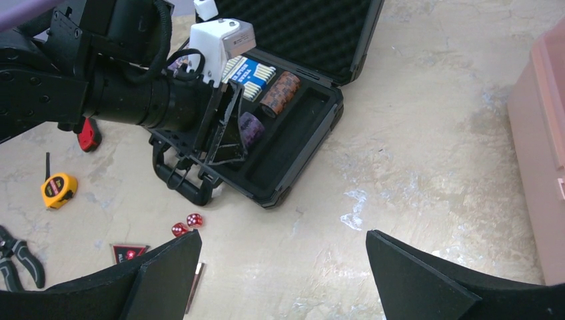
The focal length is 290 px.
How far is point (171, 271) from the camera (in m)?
0.107
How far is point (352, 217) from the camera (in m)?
0.413
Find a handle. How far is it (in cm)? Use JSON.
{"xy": [26, 258], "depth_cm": 48.5}
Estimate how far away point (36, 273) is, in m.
0.471
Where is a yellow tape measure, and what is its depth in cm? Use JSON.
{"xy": [59, 187], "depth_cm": 51.9}
